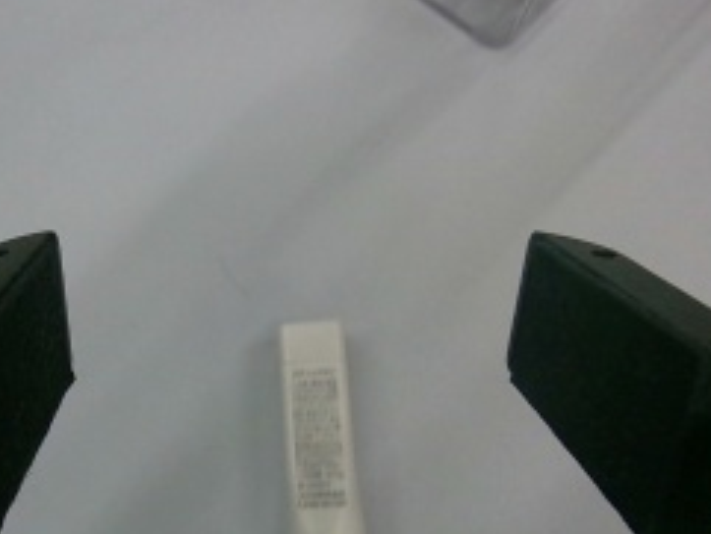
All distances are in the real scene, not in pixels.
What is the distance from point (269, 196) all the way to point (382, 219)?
0.039m

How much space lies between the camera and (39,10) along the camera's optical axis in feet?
0.785

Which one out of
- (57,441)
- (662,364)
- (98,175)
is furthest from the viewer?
(98,175)

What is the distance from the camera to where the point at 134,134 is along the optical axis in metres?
0.226

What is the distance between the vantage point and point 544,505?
0.641 feet

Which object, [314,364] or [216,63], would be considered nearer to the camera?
[314,364]

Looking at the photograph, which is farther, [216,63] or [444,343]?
[216,63]

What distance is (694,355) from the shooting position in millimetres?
77

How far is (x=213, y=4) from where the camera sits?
0.240 m

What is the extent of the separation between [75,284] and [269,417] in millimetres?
82

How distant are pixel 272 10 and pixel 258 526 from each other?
0.595 feet

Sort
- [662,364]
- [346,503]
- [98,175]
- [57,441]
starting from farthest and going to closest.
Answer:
1. [98,175]
2. [57,441]
3. [346,503]
4. [662,364]

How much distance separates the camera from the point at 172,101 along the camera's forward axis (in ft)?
0.754

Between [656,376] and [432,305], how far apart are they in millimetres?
130

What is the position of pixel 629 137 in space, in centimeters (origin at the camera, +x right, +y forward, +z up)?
(8.7, 22.7, 4.2)

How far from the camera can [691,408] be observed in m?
0.077

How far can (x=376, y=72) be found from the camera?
23.3cm

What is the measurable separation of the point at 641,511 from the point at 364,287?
0.134m

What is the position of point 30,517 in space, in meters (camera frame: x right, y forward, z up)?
(-0.104, 0.188, -0.081)

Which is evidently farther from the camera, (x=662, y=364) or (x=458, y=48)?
(x=458, y=48)

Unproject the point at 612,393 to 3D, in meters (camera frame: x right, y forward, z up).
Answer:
(0.033, 0.089, -0.017)

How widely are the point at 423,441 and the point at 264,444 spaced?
0.161 ft

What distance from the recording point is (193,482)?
19.4 cm
